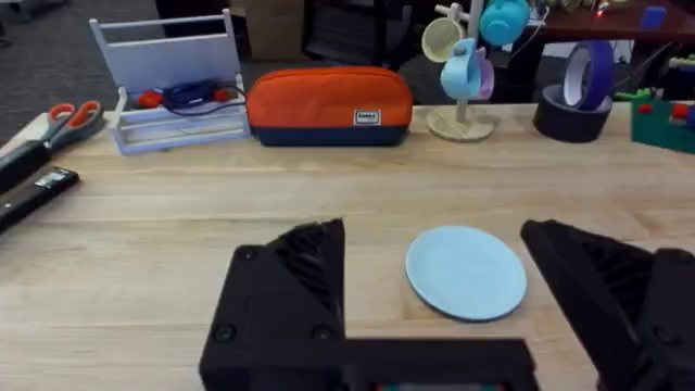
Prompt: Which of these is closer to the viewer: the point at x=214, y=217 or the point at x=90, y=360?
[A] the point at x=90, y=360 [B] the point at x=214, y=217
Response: [A] the point at x=90, y=360

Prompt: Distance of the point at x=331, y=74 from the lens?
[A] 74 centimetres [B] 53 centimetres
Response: [B] 53 centimetres

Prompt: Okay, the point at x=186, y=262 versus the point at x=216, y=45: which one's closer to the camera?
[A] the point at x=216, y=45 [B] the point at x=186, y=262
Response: [B] the point at x=186, y=262

